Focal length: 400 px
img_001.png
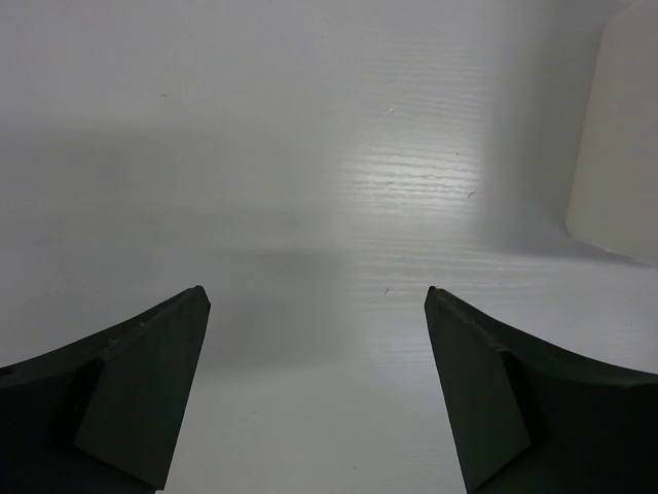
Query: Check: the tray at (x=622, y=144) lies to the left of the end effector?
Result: no
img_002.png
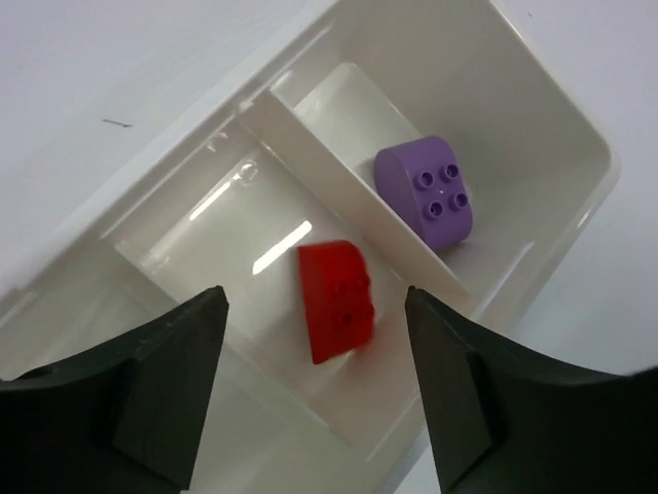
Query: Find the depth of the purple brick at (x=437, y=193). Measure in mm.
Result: ~210 mm
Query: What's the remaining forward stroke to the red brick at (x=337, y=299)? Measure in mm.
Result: ~32 mm
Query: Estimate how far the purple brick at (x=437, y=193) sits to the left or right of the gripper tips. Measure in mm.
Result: 62 mm right
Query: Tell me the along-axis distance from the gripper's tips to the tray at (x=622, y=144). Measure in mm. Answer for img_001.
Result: ~87 mm
